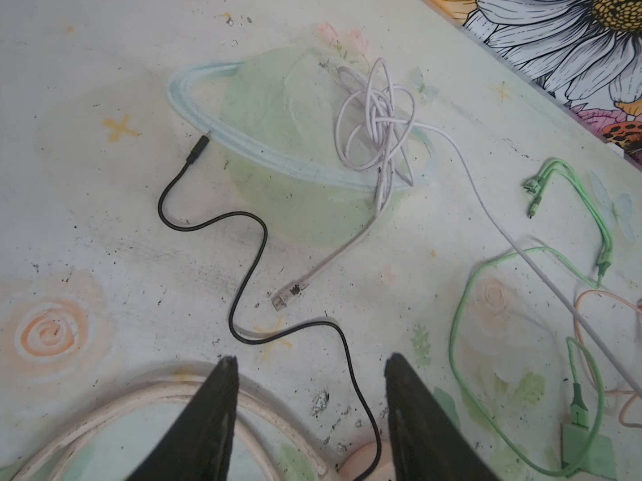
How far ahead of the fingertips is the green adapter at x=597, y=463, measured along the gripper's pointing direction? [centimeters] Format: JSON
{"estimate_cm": 8.8}
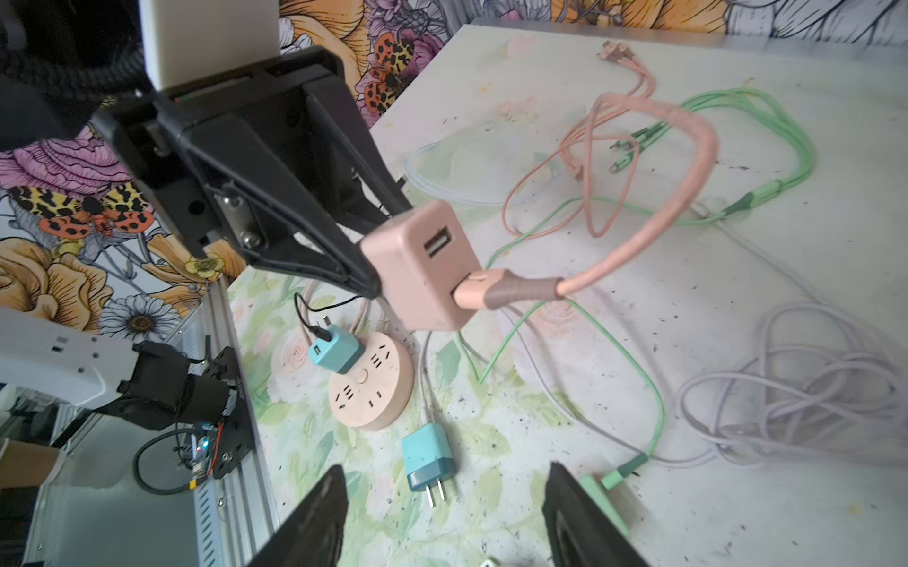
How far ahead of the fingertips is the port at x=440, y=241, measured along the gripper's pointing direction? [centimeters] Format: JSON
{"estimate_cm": 4.3}
